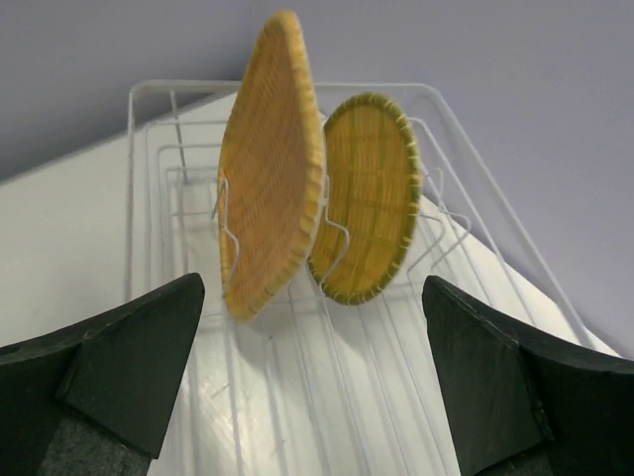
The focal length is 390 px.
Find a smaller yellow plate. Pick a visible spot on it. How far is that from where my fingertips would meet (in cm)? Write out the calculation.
Where the fingertips would meet: pixel (310, 284), depth ≈ 14.9 cm
Smaller yellow plate: pixel (371, 198), depth ≈ 31.6 cm
Forward = object depth - fingertip depth = 31.6 - 14.9 = 16.7 cm
Right of the fingertips ≈ 4.3 cm
Down from the fingertips ≈ -4.9 cm
Total distance = √(forward² + right² + down²) = √(16.7² + 4.3² + (-4.9)²) = 17.9 cm
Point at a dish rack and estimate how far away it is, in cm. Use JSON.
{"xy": [178, 84], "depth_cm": 50.3}
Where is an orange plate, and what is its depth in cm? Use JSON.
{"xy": [267, 168], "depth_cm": 28.4}
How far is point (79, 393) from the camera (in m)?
0.077
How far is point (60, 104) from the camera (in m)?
0.425
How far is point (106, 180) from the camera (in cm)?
42.4
